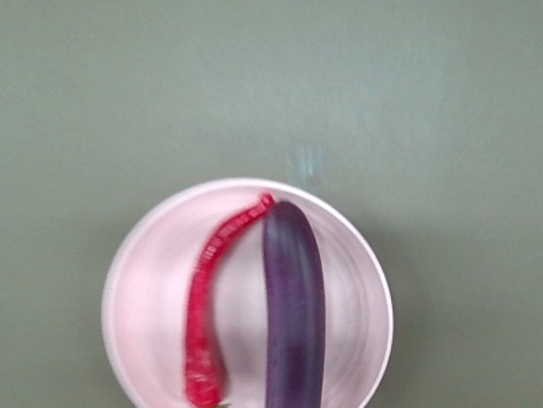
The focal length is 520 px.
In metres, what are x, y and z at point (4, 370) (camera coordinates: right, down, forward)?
(-0.208, 0.130, 0.392)

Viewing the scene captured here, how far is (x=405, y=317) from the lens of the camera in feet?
1.203

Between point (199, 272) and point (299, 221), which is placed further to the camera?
point (199, 272)

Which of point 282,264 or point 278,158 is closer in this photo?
point 282,264

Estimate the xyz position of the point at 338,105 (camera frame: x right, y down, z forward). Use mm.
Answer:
(44, -65, 355)

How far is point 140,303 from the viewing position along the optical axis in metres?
0.369

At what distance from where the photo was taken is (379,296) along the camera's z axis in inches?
13.63

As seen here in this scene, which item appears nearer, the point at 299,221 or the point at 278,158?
the point at 299,221

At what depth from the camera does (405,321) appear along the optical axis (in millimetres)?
367

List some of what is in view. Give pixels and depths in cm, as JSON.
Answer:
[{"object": "pink plate", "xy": [149, 315], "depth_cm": 37.1}, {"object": "chili", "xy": [202, 321], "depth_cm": 36.9}, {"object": "eggplant", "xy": [292, 353], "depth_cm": 30.6}]

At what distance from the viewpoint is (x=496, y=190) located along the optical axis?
353mm

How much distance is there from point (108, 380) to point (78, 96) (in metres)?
0.210

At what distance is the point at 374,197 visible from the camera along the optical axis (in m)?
0.359

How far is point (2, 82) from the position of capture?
36.9 cm

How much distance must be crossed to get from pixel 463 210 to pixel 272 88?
15.3 cm

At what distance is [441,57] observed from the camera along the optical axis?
34.8 centimetres

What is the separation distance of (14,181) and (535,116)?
36.2cm

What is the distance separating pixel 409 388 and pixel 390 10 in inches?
10.28
